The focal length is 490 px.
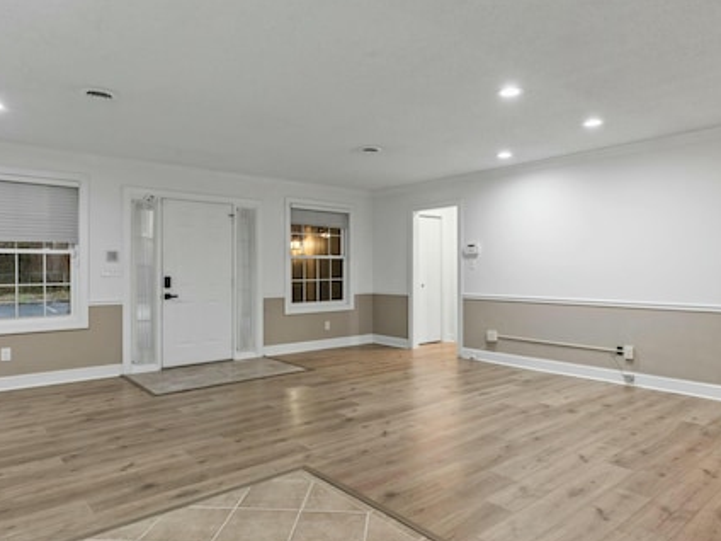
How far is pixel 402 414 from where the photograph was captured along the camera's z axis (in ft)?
13.3

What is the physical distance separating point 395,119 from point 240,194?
3004 mm

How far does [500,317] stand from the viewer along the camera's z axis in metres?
6.18

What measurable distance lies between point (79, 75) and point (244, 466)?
2.74m

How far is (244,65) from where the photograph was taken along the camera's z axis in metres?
3.03

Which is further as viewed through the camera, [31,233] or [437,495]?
[31,233]

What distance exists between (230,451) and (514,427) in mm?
2099

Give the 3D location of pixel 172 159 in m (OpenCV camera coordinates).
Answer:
(-2.14, -1.27, 5.54)

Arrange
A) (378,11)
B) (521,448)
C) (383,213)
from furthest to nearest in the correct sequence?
1. (383,213)
2. (521,448)
3. (378,11)

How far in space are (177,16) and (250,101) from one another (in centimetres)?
121

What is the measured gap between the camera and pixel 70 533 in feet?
7.37

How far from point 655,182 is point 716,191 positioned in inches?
20.9

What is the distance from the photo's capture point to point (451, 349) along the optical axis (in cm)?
729

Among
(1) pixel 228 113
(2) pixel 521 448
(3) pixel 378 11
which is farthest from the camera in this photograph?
(1) pixel 228 113

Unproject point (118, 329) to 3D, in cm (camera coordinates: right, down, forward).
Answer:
(-274, 67, 549)

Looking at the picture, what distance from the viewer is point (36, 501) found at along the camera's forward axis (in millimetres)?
2567

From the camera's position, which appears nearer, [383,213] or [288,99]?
[288,99]

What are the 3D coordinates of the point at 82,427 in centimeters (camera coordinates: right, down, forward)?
(-214, 121, 373)

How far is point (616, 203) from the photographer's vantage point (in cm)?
515

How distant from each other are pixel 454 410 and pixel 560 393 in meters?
1.25

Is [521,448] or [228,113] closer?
[521,448]

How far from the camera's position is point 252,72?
313 cm

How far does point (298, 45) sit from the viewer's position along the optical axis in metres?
2.75
